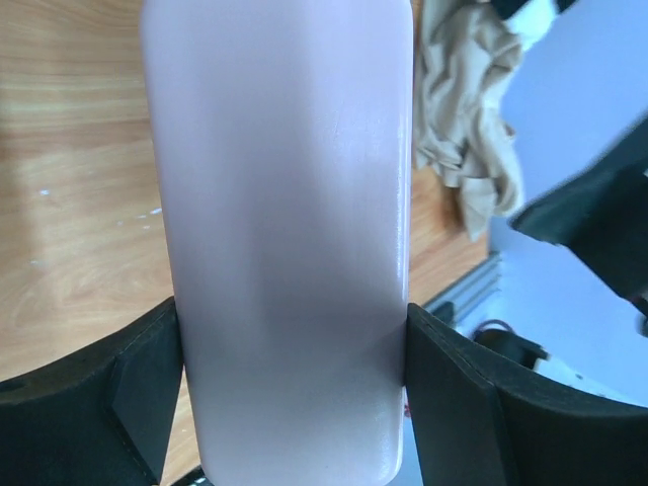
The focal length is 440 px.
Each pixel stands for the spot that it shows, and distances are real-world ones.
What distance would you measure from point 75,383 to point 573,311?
84.9cm

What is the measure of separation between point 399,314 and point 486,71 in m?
0.489

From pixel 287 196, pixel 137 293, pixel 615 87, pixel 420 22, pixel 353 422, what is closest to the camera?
pixel 287 196

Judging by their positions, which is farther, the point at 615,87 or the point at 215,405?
the point at 615,87

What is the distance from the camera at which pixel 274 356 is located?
0.124 m

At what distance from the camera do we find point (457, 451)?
0.093m

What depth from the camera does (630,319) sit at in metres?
0.721

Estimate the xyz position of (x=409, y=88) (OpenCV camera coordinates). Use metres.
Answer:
(0.021, -0.039, 0.112)

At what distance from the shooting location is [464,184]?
58.0cm

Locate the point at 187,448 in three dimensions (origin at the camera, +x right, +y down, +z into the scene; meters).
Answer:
(-0.108, 0.163, 0.337)

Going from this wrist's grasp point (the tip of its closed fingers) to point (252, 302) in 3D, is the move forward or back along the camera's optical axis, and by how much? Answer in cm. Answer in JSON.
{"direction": "back", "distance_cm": 3.0}

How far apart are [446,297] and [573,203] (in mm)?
483

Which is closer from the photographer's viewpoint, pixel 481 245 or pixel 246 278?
pixel 246 278

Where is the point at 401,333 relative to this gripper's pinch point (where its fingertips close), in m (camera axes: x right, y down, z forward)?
(0.032, 0.007, -0.018)

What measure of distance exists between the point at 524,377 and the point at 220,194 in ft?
0.259

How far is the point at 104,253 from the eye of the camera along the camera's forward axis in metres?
0.268

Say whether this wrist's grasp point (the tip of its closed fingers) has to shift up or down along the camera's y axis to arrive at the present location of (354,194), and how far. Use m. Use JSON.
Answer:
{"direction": "up", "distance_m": 0.033}

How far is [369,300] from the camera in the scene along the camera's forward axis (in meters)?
0.123

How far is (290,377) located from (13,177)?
0.199 m

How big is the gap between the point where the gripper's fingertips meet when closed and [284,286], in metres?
0.032

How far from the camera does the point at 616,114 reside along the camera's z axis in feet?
2.136

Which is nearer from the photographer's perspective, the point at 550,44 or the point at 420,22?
the point at 420,22

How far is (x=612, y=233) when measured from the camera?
23.1 cm

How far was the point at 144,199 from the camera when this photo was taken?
0.928 feet

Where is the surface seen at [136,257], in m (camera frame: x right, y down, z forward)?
(-0.126, 0.010, 0.284)

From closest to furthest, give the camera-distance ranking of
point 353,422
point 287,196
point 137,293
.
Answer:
point 287,196 < point 353,422 < point 137,293

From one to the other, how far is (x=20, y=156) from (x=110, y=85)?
67 mm
